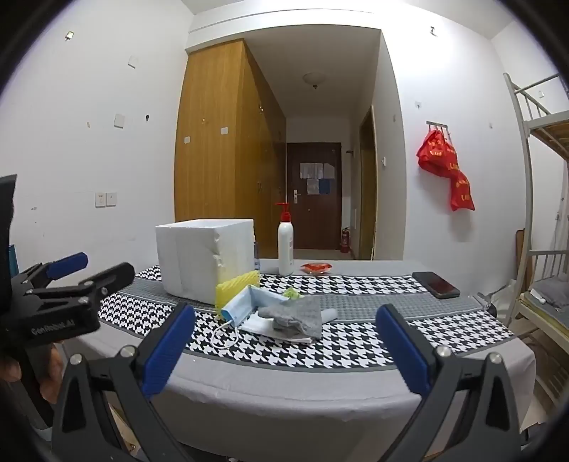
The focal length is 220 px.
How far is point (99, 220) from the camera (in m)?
0.951
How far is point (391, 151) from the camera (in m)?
1.564
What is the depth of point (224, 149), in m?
1.582
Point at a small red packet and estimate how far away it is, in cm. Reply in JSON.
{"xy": [313, 268], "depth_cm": 60.7}
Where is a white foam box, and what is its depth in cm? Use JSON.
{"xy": [200, 254], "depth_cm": 40.6}
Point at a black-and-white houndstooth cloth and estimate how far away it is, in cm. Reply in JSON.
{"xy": [340, 284], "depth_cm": 53.2}
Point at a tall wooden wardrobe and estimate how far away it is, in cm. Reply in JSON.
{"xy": [232, 122], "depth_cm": 153.2}
